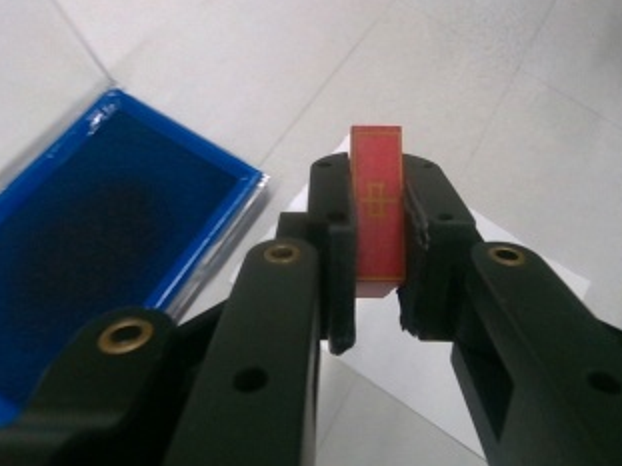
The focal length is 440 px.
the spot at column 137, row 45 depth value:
23.9 cm.
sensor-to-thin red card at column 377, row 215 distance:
10.1 cm.
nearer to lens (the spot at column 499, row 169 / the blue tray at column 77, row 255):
The blue tray at column 77, row 255.
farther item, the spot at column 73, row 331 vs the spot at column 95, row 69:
The spot at column 95, row 69.
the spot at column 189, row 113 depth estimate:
22.6 cm.
